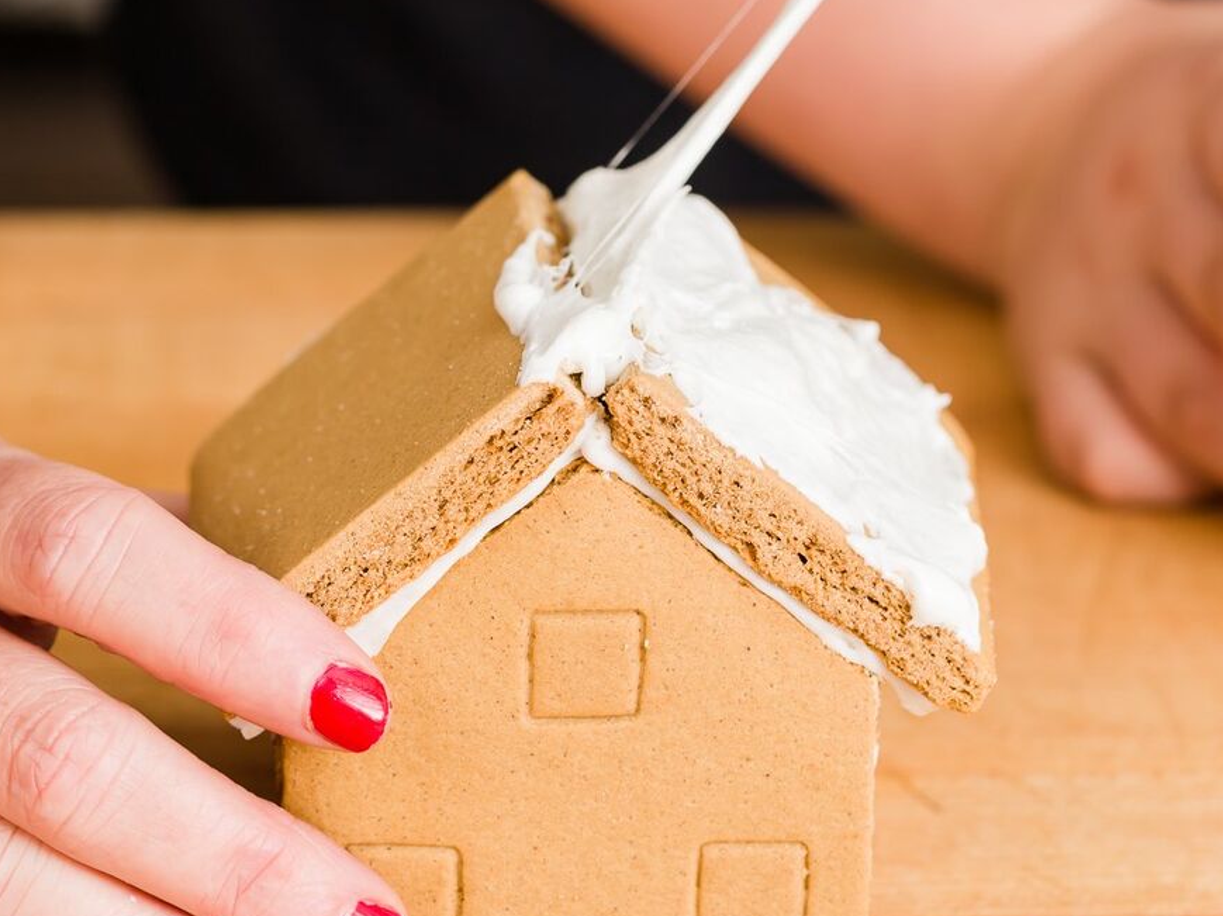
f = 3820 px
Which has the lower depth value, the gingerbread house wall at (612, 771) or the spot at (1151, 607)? The gingerbread house wall at (612, 771)
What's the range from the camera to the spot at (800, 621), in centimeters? Approx. 57.0 centimeters
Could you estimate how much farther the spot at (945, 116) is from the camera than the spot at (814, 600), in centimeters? Approx. 23.1 centimeters
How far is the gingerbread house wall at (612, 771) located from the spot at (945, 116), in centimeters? Approx. 24.9 centimeters
